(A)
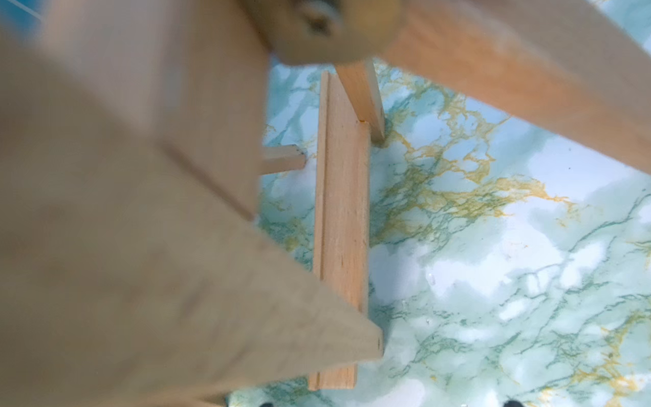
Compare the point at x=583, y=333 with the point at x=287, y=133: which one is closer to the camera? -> point at x=583, y=333
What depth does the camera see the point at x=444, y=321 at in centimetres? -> 21.1
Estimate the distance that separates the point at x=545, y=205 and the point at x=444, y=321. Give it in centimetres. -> 9.1
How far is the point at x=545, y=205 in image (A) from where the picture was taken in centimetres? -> 18.9
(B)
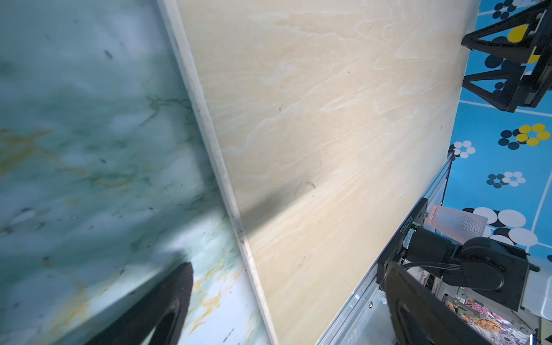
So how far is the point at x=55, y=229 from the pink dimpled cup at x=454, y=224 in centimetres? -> 63.9
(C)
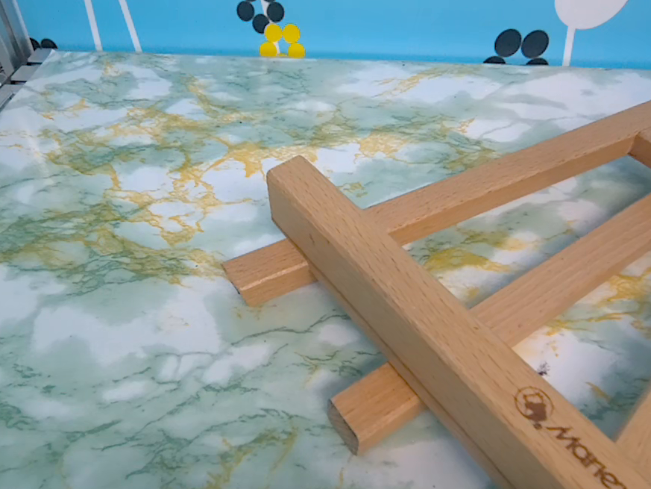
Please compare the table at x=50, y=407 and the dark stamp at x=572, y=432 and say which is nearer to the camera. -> dark stamp
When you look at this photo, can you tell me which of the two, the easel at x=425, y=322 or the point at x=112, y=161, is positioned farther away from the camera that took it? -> point at x=112, y=161
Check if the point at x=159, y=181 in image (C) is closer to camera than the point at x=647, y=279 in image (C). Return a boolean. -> False
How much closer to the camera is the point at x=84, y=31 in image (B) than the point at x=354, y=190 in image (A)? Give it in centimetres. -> 15.6
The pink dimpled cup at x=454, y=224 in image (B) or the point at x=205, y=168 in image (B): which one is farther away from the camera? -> pink dimpled cup at x=454, y=224 in image (B)
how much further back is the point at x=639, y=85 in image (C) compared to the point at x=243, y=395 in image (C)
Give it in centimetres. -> 19.8
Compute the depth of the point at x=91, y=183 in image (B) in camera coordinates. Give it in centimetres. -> 6.9
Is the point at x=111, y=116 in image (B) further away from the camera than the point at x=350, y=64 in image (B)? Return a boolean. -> False
